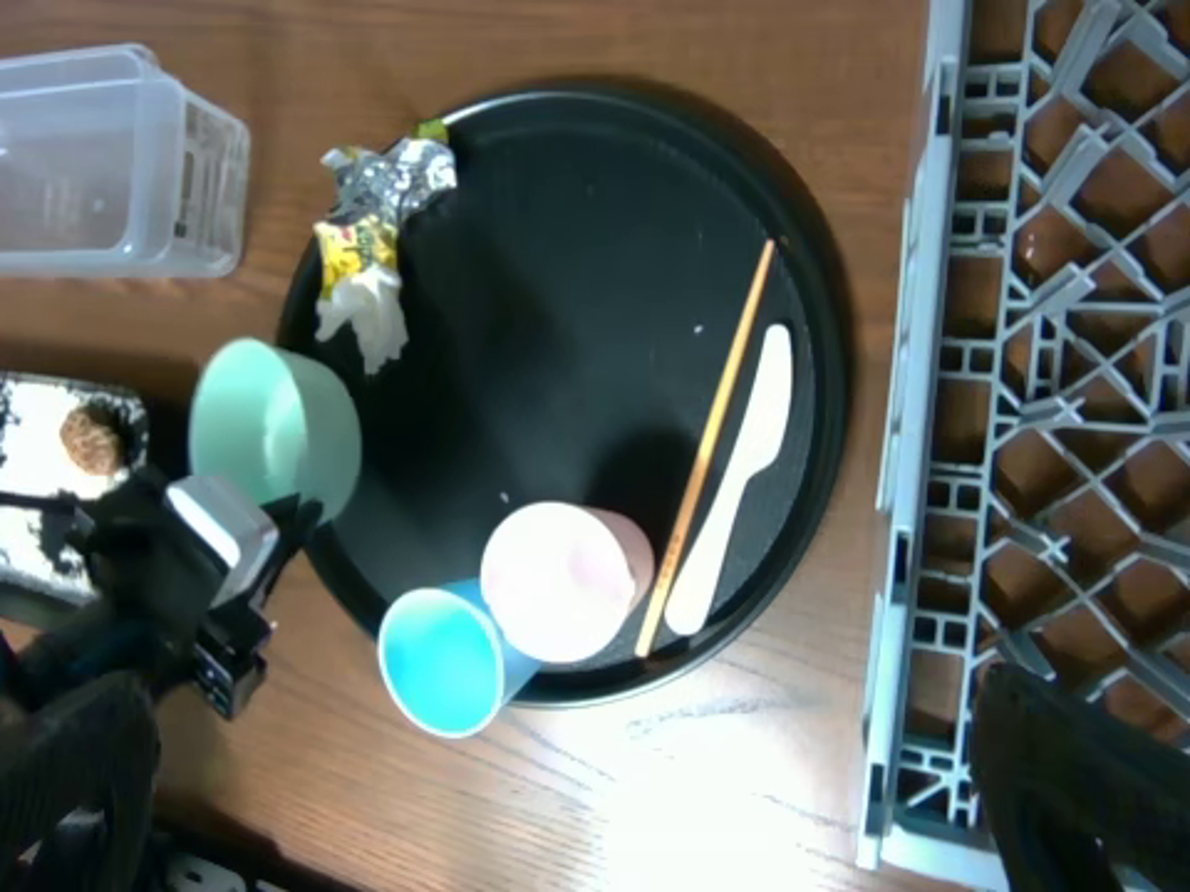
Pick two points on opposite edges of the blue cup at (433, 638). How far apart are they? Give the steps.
Real size ≈ 7.6 cm
Edge pixels: (401, 596), (493, 716)
Size in the image = √((493 - 401)² + (716 - 596)²) = 151 px
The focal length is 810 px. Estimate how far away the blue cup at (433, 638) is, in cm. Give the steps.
Distance = focal length · real size / size in the image = 810 · 7.6 / 151 = 40.8 cm
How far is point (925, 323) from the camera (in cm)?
32.0
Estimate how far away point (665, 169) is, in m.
0.457
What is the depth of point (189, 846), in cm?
55.8
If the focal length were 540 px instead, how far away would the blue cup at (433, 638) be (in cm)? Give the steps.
Distance = focal length · real size / size in the image = 540 · 7.6 / 151 = 27.2 cm
